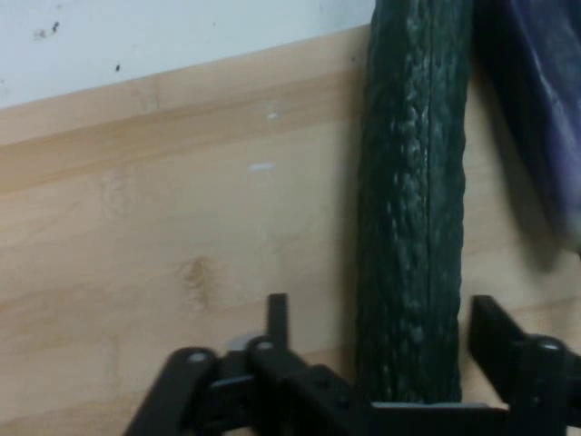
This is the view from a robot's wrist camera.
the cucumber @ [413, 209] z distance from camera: 0.185 meters
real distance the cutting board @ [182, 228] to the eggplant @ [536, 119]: 0.144 meters
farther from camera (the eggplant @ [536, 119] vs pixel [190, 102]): Pixel [190, 102]
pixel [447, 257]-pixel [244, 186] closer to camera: Pixel [447, 257]
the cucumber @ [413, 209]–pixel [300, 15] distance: 0.126 meters
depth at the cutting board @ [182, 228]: 0.229 meters
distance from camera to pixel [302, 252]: 0.223 meters
